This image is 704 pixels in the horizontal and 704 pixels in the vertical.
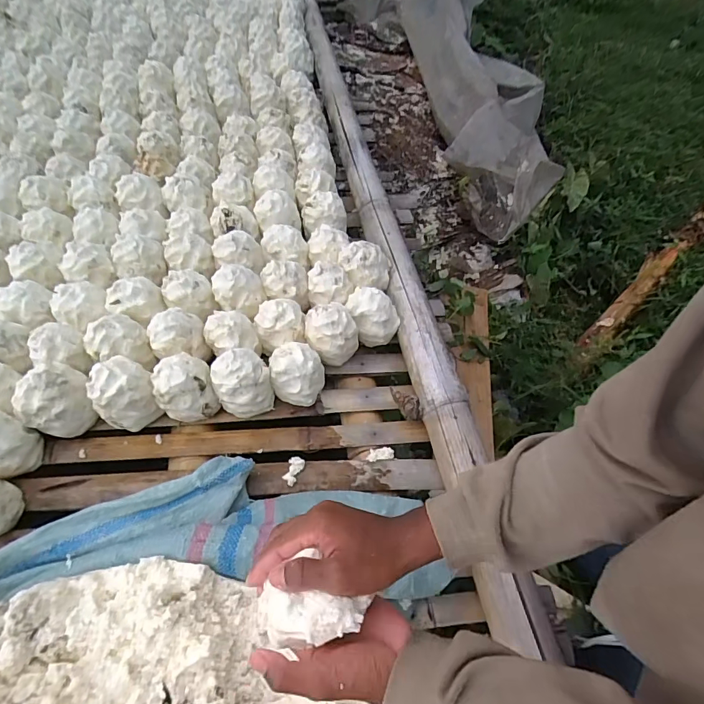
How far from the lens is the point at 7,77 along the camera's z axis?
1.021m

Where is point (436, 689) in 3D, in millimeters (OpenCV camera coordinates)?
(62, 248, 310)

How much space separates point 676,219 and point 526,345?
1.160m

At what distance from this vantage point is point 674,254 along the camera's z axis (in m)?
2.036

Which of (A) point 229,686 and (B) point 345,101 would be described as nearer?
(A) point 229,686

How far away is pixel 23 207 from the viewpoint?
2.605ft

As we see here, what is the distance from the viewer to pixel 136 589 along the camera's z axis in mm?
475

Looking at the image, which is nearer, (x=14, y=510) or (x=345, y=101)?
(x=14, y=510)

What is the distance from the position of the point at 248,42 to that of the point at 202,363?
1.107 metres

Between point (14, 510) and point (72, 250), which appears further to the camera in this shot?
point (72, 250)

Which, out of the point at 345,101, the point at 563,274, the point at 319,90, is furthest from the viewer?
the point at 563,274

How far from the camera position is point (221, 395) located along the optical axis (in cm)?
62.7

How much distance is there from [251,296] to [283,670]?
0.524 m

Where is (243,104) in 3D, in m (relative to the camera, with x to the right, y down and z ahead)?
(-0.273, -0.617, 1.060)

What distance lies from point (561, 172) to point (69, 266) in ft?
7.920

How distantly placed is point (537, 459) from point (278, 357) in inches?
15.77

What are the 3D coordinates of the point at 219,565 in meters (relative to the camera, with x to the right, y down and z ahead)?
(-0.157, 0.253, 0.496)

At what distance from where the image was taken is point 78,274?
714 millimetres

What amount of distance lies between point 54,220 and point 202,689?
2.565ft

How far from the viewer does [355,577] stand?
336 mm

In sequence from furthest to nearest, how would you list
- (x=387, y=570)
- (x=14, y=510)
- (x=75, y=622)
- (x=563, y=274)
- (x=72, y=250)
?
(x=563, y=274) → (x=72, y=250) → (x=14, y=510) → (x=75, y=622) → (x=387, y=570)

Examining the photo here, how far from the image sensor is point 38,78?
1007mm

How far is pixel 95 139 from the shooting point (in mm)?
927
